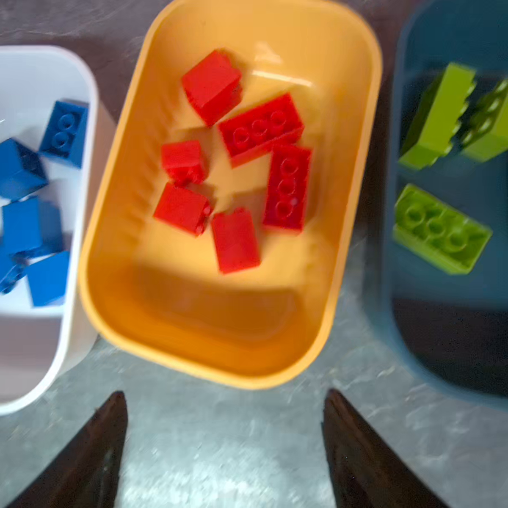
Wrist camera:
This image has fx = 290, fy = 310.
- Looking through the camera, which side of the blue square brick near (9, 164) does the lime green brick near (501, 119) not sit on, right or left? Format: JSON
- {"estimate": "left"}
- If this photo were flipped horizontally, would the blue square brick near (9, 164) appear on the right or left side of the gripper? Format: JSON
- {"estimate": "right"}
